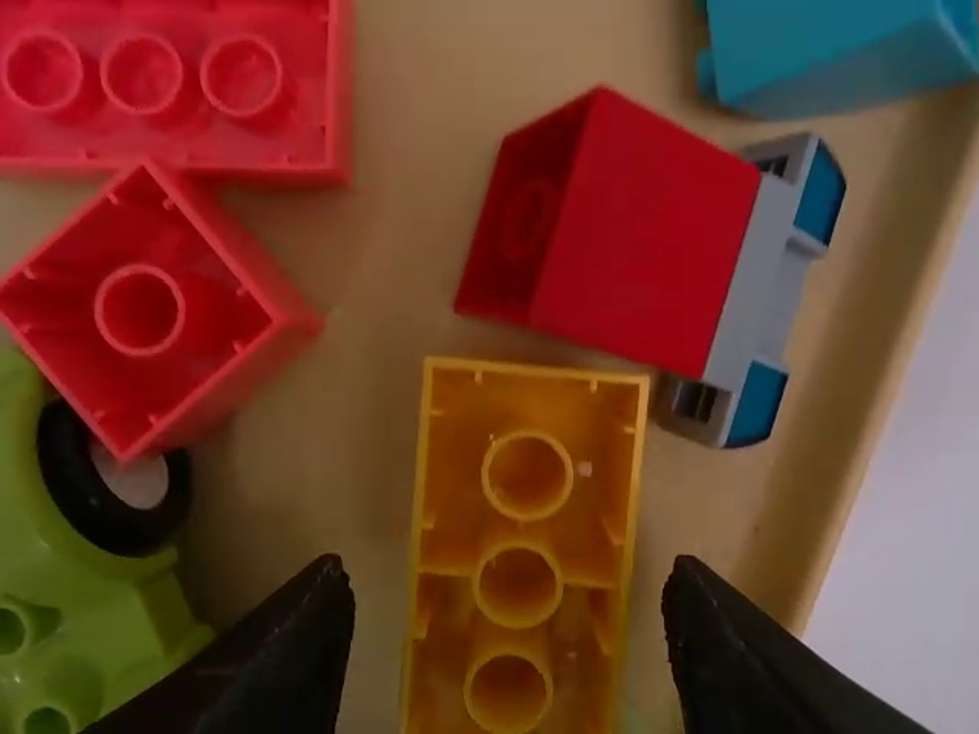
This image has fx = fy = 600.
Q: Estimate the left/right move needed to align the gripper with the red block. I need it in inches.
A: right 0.7 inches
Q: Quick one: is the red square brick at pixel (147,314) leftward of the tool tip? Return a boolean.
A: true
Q: To get the tool pointing straight at the yellow brick at pixel (528,528), which way do I go and by how much in inches?
A: right 0.1 inches, up 0.5 inches
Q: Per the end effector's camera, does it need to go up or down to point at the red square brick at pixel (147,314)?
A: up
Q: camera view, up or down, to get the fingers pointed at the red block
A: up
Q: How far forward must the end effector still travel before its fingertips draw even with the red square brick at pixel (147,314) in inches?
A: 0.6 inches
